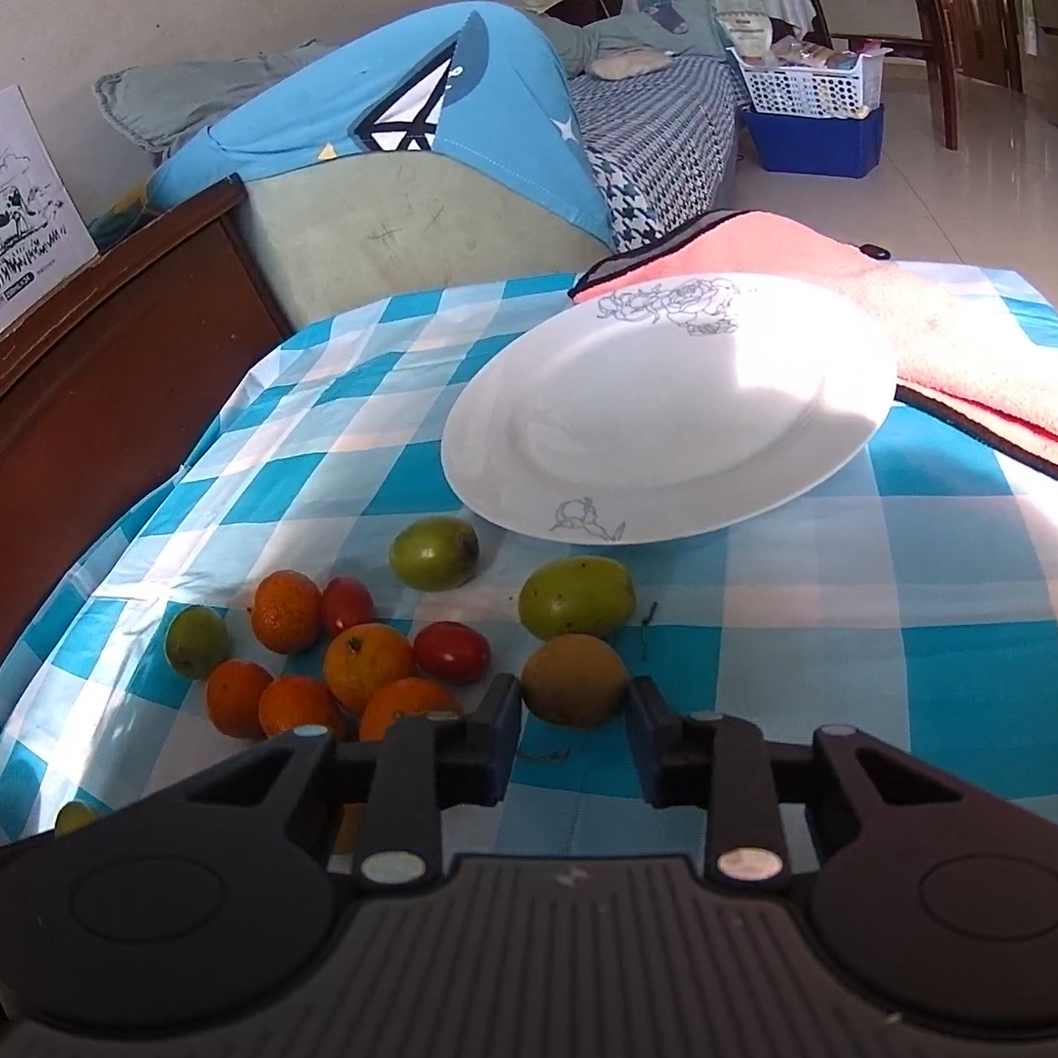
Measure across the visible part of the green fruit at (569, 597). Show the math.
Real span ~ 3.7 cm
Edge pixels: (517, 600), (635, 594)
Span in pixels = sqrt((635 - 517)**2 + (600 - 594)**2) = 118 px
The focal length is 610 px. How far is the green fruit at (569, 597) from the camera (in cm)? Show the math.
Depth = focal length * real span / span in pixels = 610 * 3.7 / 118 = 19.1 cm
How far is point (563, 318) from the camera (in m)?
0.329
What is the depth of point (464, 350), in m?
0.380
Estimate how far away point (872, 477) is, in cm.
20.8
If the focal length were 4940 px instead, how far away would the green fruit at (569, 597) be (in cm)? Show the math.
Depth = focal length * real span / span in pixels = 4940 * 3.7 / 118 = 154.9 cm
